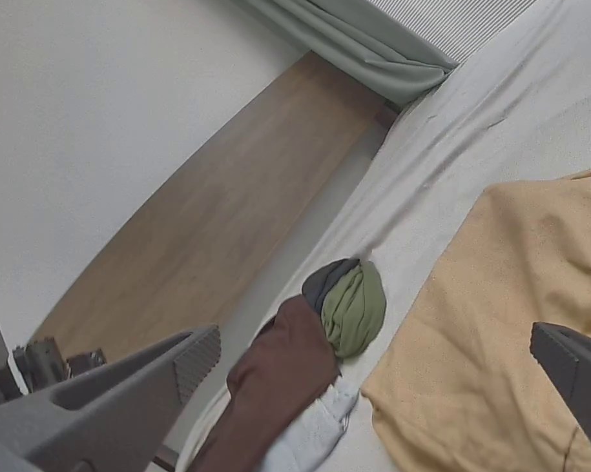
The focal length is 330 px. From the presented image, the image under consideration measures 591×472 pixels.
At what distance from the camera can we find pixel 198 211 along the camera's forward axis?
3.348ft

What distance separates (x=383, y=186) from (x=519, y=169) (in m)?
0.469

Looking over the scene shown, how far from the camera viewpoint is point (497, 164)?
361mm

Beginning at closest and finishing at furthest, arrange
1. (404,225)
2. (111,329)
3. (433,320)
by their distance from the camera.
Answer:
(433,320) < (404,225) < (111,329)

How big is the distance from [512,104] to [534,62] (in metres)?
0.112

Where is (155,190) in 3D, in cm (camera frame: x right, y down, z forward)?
(-44.3, -12.8, 104.1)

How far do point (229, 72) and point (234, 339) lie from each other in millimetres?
929

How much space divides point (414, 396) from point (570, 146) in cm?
26.7

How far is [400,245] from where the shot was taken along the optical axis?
1.614 feet

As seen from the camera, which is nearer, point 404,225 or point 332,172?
point 404,225

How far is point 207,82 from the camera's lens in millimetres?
1155

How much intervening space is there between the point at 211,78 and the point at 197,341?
1260 millimetres

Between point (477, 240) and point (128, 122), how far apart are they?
3.728 ft

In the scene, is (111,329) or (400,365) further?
(111,329)

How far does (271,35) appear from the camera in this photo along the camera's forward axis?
126.2cm

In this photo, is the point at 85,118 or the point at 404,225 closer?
the point at 404,225

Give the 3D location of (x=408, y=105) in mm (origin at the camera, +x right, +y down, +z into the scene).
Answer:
(419, -488, 1142)

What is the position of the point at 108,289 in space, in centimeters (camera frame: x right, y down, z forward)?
(-52.1, 16.1, 91.9)

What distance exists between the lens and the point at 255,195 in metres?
1.071

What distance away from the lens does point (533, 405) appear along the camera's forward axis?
0.119 meters

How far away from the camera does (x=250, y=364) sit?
0.545m

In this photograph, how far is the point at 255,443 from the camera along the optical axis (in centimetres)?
41.5

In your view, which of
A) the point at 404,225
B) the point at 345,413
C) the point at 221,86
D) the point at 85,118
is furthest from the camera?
the point at 221,86
